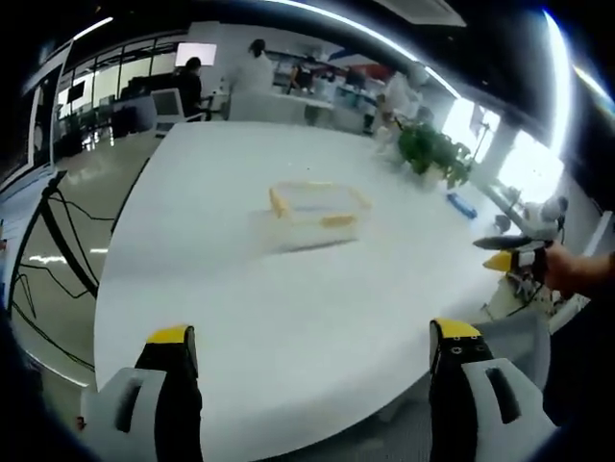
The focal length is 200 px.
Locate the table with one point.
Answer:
(288, 290)

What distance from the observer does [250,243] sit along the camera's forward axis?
12.93 inches

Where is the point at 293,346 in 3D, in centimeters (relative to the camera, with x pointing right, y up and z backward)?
(-2.5, -14.2, -22.0)

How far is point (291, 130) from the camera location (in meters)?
0.95

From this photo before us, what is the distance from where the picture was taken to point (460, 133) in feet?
13.71

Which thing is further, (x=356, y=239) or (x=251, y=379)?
(x=356, y=239)

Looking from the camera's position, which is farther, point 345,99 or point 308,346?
point 345,99

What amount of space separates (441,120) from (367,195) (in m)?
5.83

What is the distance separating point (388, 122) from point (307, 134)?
35.74 inches

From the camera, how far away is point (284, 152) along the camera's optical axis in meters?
0.67

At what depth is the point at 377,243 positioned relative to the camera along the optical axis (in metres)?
0.41

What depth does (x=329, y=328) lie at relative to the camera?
250 millimetres

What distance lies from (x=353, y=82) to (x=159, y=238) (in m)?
5.13

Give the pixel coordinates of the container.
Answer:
(309, 215)

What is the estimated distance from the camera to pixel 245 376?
176 mm

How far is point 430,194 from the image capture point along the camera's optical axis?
76.6cm

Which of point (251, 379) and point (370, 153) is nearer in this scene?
point (251, 379)

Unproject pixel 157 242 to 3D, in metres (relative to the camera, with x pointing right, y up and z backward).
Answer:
(-0.265, -0.018, -0.270)

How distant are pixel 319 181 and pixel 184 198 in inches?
14.06
